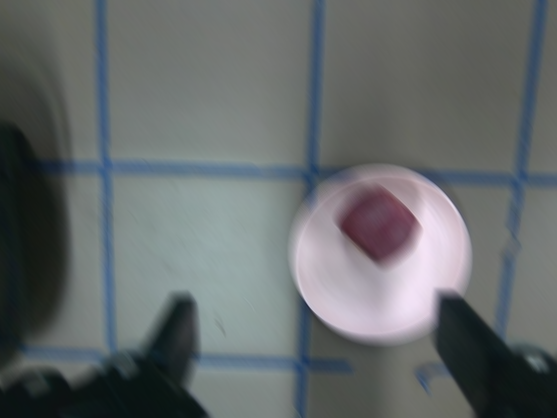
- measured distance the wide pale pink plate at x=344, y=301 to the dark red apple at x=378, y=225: 5.0 inches.
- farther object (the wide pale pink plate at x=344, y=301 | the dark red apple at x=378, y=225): The wide pale pink plate.
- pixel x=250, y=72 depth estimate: 18.0 inches.
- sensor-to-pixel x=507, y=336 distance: 19.8 inches.
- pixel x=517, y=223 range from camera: 18.9 inches.
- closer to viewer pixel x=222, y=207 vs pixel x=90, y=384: Pixel x=90, y=384.
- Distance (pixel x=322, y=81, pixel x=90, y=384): 16.2 inches.
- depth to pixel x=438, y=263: 18.9 inches.
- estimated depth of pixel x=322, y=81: 18.0 inches.
